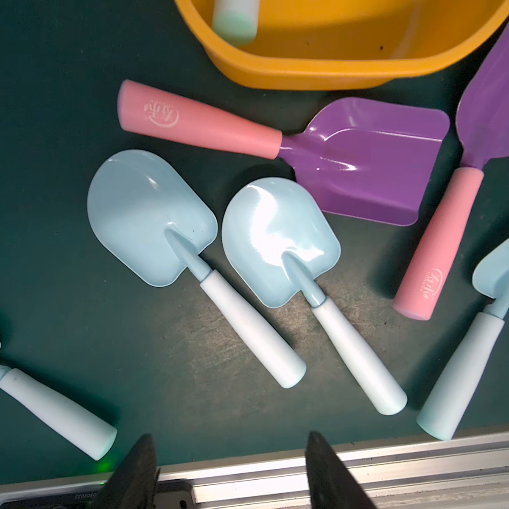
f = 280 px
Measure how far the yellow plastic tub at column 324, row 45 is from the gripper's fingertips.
About 21 cm.

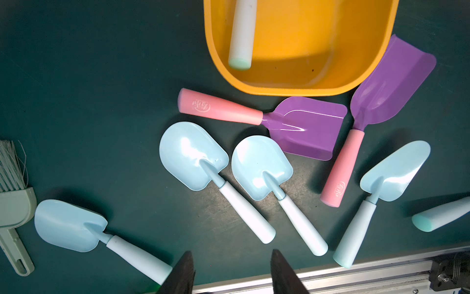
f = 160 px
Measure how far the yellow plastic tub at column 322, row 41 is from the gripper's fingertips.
About 23 cm.

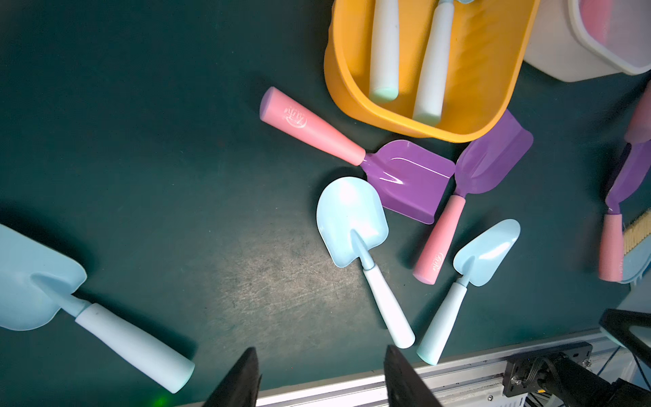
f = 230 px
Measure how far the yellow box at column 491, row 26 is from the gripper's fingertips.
About 29 cm.

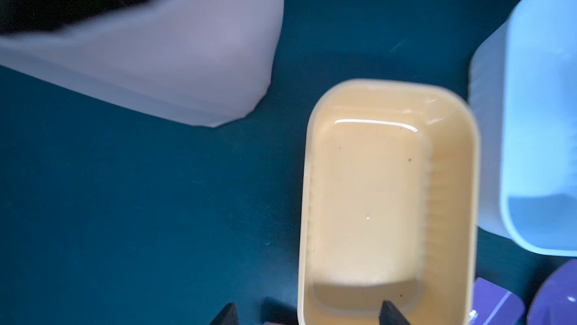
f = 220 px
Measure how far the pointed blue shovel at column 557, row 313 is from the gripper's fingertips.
About 38 cm.

